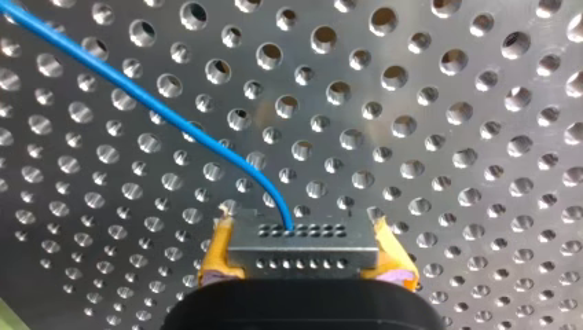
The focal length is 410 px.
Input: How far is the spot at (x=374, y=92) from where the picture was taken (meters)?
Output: Depth: 0.151 meters.
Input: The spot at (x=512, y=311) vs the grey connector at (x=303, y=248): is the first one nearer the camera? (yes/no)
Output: No
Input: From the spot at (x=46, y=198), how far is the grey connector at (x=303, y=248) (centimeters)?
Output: The distance is about 14.4 centimeters.
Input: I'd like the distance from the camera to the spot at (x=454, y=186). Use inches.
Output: 6.8 inches from the camera.
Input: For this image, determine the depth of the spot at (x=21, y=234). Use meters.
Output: 0.211 meters from the camera.
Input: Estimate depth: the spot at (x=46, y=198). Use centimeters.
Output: The spot at (x=46, y=198) sits about 19.3 centimeters away.
